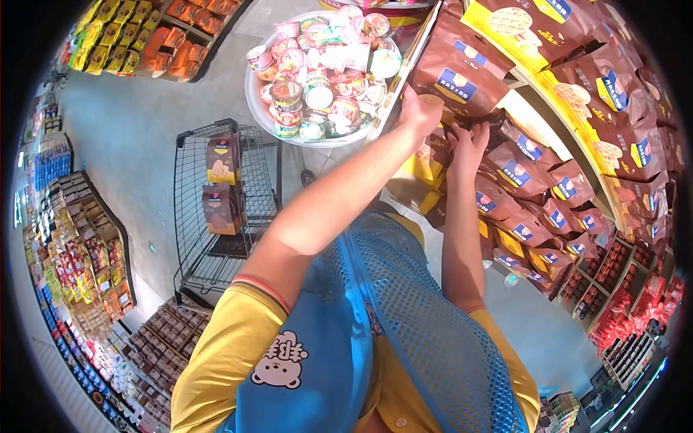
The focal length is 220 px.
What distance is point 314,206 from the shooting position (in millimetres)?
259

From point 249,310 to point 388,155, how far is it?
0.828ft

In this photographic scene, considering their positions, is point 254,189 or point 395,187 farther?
point 254,189

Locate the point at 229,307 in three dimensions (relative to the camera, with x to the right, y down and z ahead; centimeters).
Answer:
(-12.6, 8.5, 19.3)

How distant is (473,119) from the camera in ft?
1.63

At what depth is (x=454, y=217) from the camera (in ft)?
1.23

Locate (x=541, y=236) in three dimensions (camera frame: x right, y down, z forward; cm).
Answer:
(54.8, 3.3, 47.0)

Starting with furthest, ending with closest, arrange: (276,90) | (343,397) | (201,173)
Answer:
1. (201,173)
2. (276,90)
3. (343,397)

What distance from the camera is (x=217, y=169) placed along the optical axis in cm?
92.2

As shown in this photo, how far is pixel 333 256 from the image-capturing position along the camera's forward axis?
0.32 metres

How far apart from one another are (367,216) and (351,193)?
0.815ft

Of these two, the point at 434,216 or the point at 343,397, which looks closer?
the point at 343,397

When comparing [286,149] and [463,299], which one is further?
[286,149]

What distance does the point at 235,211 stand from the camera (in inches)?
37.78

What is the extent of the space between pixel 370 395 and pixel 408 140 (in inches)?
12.29

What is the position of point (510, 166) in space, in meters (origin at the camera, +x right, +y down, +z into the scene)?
(0.343, -0.126, 0.380)

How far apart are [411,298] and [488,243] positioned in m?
0.38

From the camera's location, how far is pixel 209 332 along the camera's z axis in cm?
17.4

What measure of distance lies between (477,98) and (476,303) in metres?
0.41

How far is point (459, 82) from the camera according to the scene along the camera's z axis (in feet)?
1.08

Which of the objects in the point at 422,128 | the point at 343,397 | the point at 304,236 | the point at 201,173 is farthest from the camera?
the point at 201,173

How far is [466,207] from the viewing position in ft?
1.18

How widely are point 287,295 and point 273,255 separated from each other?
48mm
